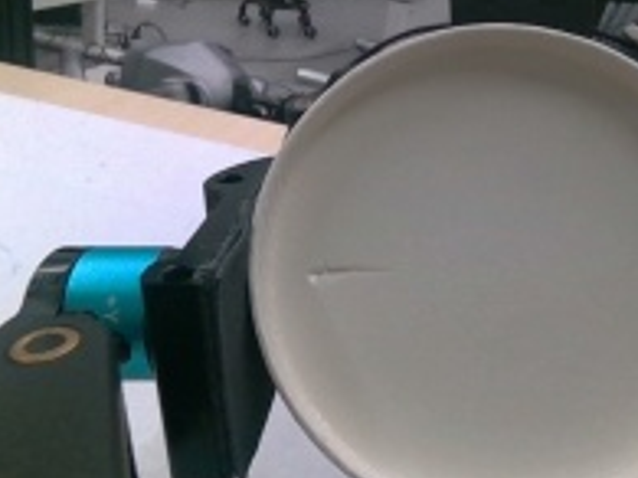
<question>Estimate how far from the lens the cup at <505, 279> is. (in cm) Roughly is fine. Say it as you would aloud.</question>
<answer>nine centimetres</answer>
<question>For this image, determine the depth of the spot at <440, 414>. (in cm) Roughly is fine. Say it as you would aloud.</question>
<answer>nine centimetres</answer>
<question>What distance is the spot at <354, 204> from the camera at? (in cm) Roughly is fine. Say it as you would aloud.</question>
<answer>nine centimetres</answer>
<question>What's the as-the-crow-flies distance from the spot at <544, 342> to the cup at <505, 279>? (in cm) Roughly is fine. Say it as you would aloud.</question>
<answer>one centimetre</answer>
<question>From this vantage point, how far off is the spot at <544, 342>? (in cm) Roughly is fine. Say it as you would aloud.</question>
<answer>nine centimetres</answer>
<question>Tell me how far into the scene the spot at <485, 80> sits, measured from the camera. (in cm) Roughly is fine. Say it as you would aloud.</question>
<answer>nine centimetres</answer>
